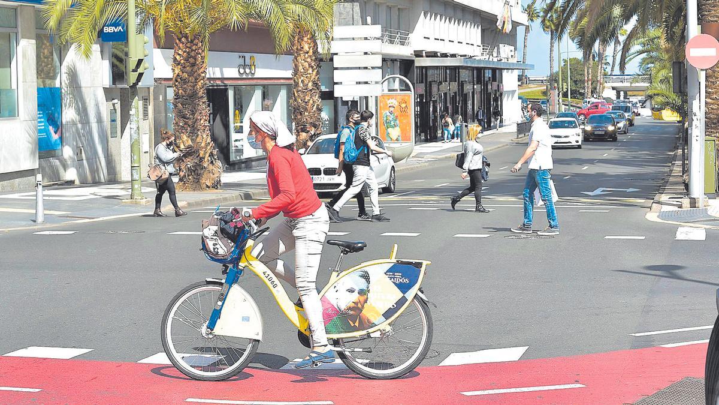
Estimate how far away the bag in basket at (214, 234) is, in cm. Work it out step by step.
Opposite edges: (203, 219), (225, 257)
Physical span ≈ 29.0 cm
Span in the image = sqrt((225 - 203)^2 + (257 - 219)^2) = 44 px
Focal length ≈ 980 px
Depth = focal length * physical span / span in the image = 980 * 29.0 / 44 = 645.9 cm
